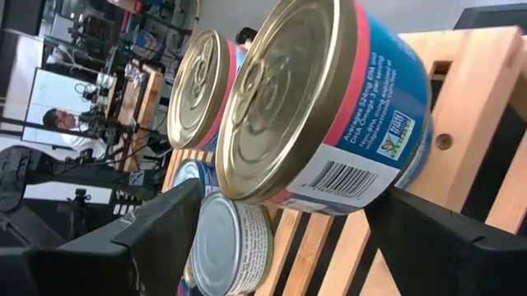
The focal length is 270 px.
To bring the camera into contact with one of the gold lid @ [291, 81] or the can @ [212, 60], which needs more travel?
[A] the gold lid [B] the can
B
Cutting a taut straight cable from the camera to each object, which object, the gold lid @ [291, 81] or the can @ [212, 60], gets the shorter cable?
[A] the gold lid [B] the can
A
